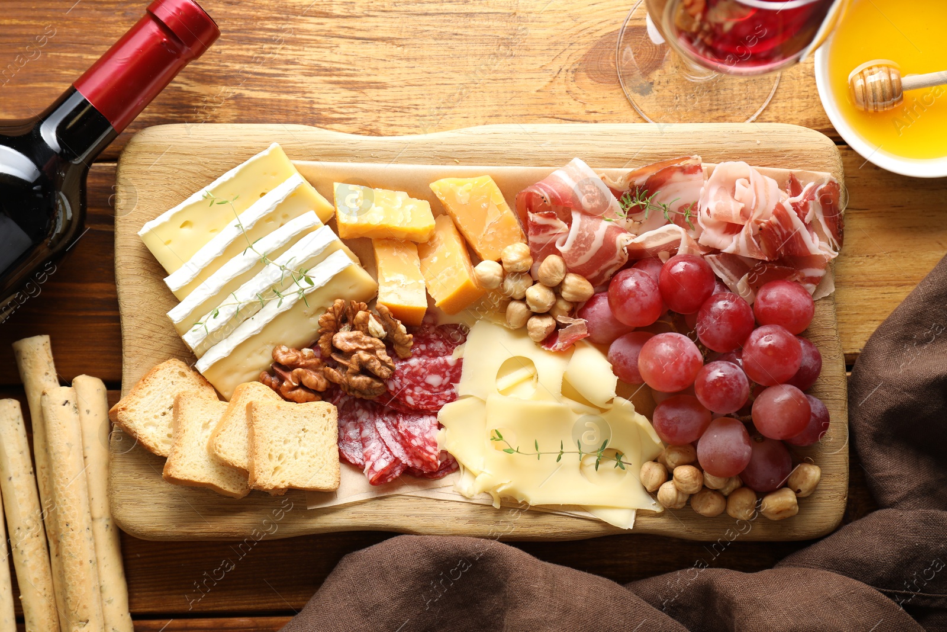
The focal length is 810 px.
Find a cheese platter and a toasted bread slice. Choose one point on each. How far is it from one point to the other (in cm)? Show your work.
Cheese platter: pixel (485, 323), depth ≈ 44.1 cm
Toasted bread slice: pixel (196, 449), depth ≈ 42.0 cm
Offset across the image ≈ 16.4 cm
Depth offset = 44.1 - 42.0 = 2.1 cm
Distance = √(offset across the image² + depth offset²) = √(16.4² + 2.1²) = 16.5 cm
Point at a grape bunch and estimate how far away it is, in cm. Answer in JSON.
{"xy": [715, 365], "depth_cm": 41.2}
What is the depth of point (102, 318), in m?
0.46
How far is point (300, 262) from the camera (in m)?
0.42
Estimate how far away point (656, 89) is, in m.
0.46
